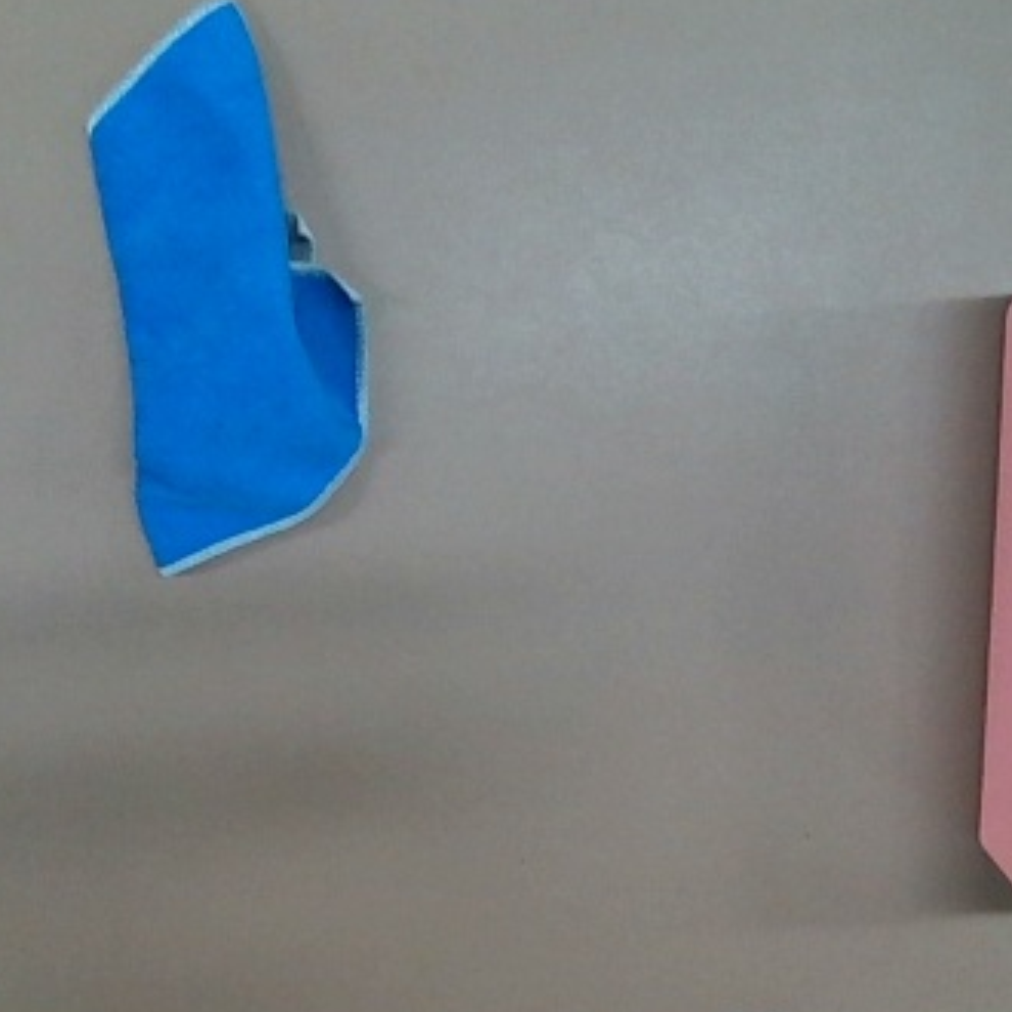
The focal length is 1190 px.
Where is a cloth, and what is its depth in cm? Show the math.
Location: (222, 332)
Opposite edges: (198, 10), (266, 533)
Span in pixels = sqrt((266 - 198)^2 + (533 - 10)^2) = 527 px
Actual span ≈ 26.2 cm
Depth = focal length * actual span / span in pixels = 1190 * 26.2 / 527 = 59.2 cm
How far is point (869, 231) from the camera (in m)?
0.60
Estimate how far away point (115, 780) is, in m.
0.66
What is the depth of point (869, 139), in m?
0.59
